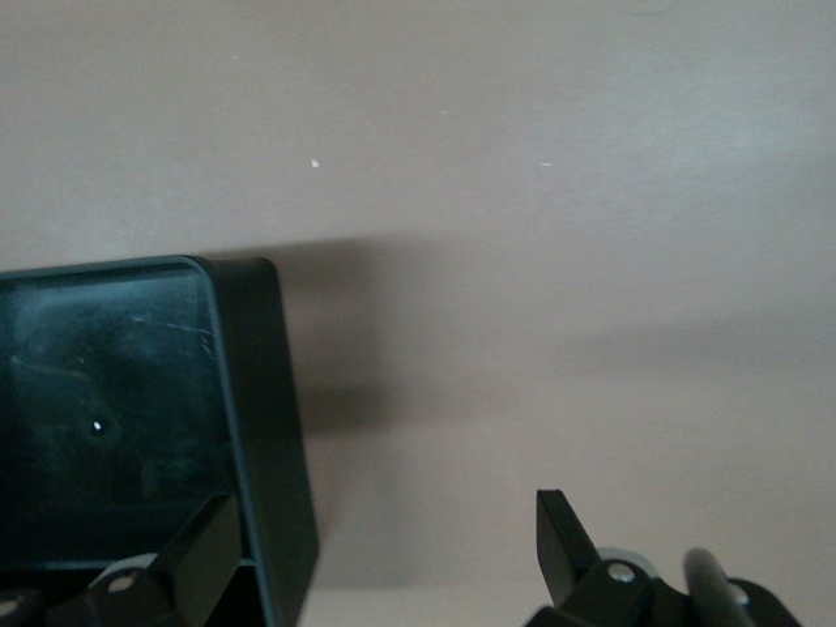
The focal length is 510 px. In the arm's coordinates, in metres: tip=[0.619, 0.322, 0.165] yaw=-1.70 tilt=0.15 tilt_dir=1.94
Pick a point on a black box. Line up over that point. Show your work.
Black box: pixel (267, 431)
Going straight down, the gripper lands at: (435, 361)
Offset right in the picture ≈ -0.080 m
Offset up in the picture ≈ -0.018 m
Picture right, in the arm's axes = (cos(yaw), sin(yaw)) = (cos(-1.70), sin(-1.70)) = (-0.129, -0.992)
Picture up, in the arm's axes = (-sin(yaw), cos(yaw)) = (0.992, -0.129)
Move = offset right · picture right + offset up · picture up = -0.080 · (-0.129, -0.992) + (-0.018) · (0.992, -0.129) = (-0.008, 0.082) m
New position = tip + move = (0.619, 0.322) + (-0.008, 0.082) = (0.611, 0.404) m
Length of the move = √((-0.008)² + 0.082²) = 0.082 m
Lined up before moving (within 0.02 m)? 0.082 ≥ 0.02, so no
